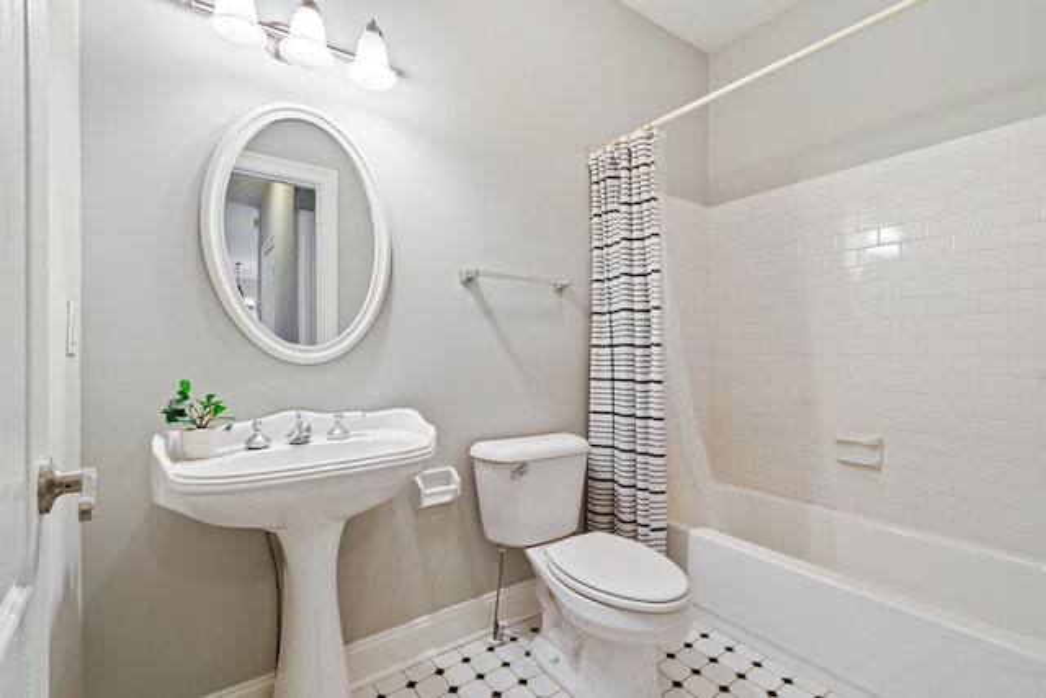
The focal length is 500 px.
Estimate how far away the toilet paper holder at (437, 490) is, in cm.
172.9
